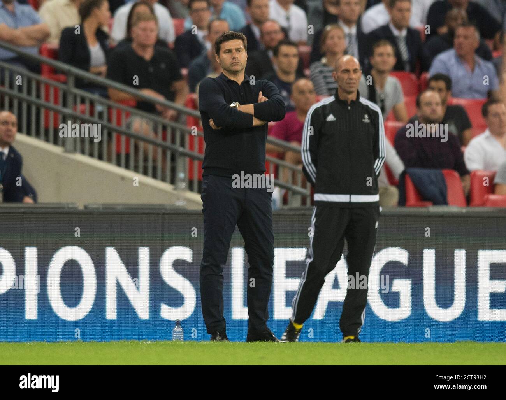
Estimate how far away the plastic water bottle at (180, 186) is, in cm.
958.6
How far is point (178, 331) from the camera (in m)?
7.211
